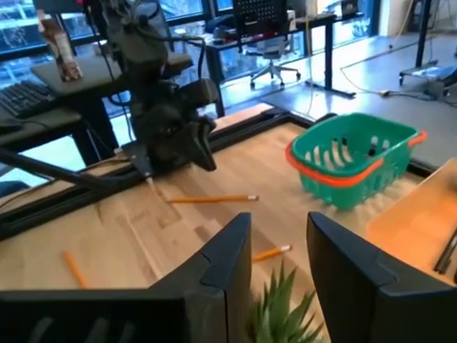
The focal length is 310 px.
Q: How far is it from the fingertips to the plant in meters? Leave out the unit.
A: 0.197
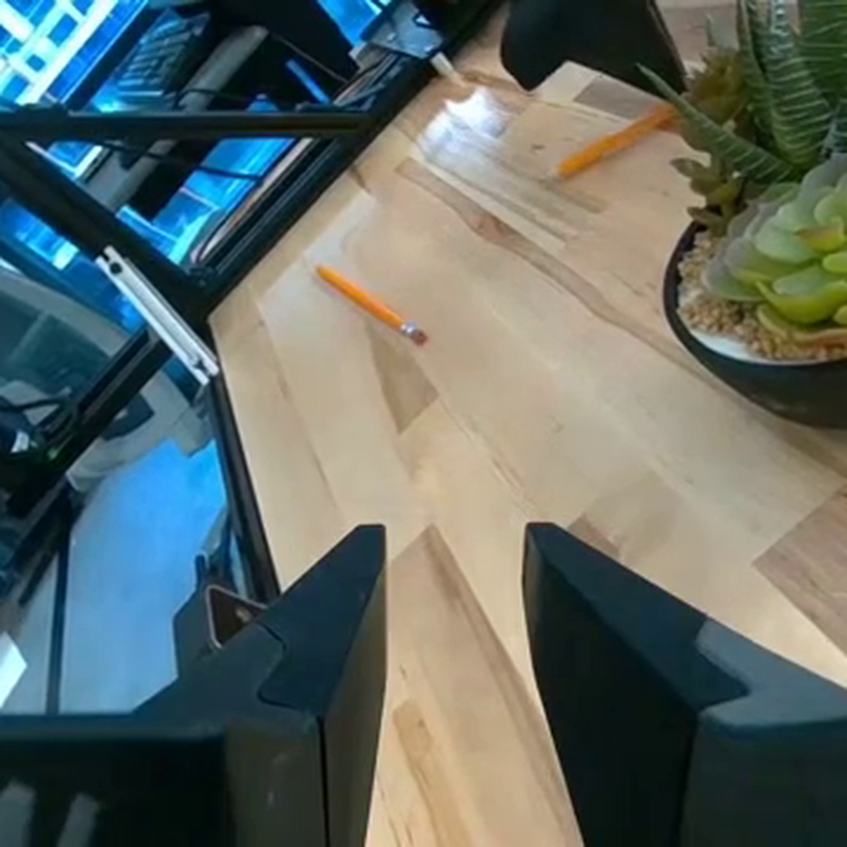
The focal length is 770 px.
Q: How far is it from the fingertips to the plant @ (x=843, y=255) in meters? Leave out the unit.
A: 0.149
